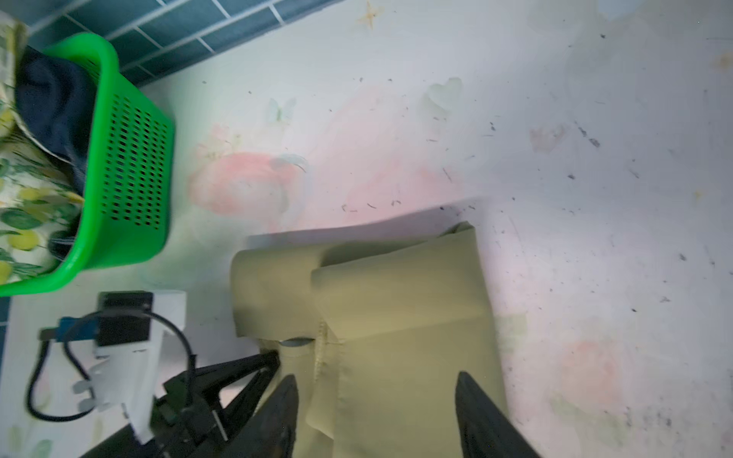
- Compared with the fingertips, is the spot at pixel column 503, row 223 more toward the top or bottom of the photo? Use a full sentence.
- The spot at pixel column 503, row 223 is nearer the top of the photo than the fingertips.
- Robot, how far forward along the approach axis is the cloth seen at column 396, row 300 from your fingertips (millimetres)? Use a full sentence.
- Only counting the approach direction, the cloth seen at column 396, row 300 is forward of the fingertip plane by 100 millimetres.
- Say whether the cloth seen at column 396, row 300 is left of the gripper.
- no
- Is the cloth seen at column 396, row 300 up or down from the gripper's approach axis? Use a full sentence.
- For pointing at the cloth seen at column 396, row 300, the required vertical shift in the gripper frame is down.
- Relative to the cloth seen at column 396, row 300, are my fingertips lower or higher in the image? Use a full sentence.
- In the image, the fingertips appear lower than the cloth seen at column 396, row 300.
